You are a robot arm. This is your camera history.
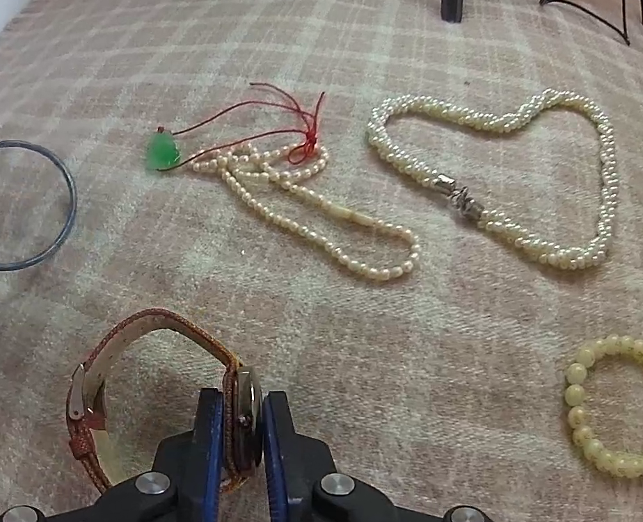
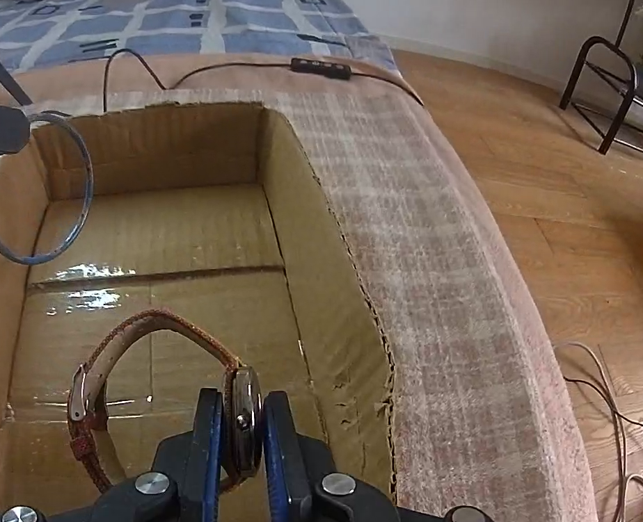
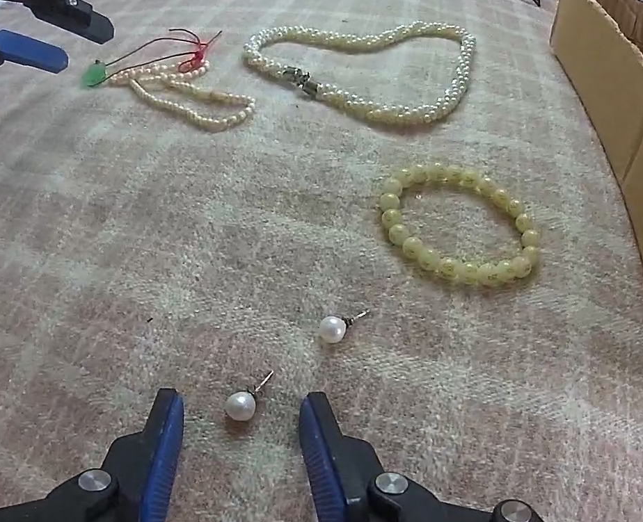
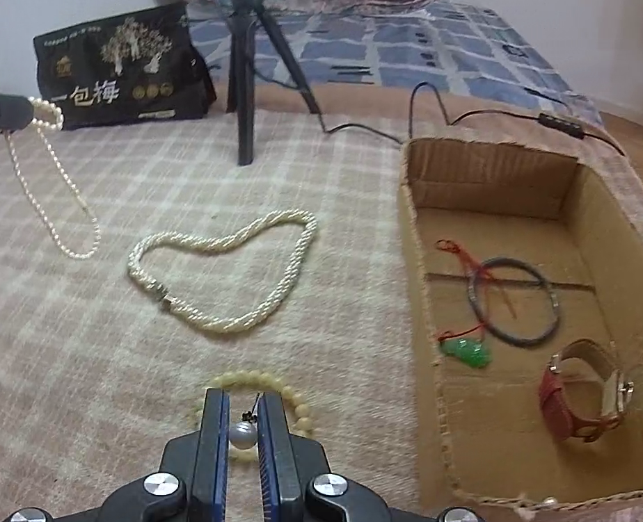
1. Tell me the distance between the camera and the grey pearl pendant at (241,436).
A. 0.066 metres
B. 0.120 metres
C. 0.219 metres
B.
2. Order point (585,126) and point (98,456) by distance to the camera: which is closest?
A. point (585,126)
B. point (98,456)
B.
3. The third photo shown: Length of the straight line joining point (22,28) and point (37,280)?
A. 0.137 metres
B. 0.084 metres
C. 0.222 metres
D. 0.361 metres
D.
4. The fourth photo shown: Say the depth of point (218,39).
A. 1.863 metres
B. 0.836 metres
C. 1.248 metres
B.
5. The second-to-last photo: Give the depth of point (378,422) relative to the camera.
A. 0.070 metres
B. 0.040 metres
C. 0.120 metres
C.
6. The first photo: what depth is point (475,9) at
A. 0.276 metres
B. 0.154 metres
A.
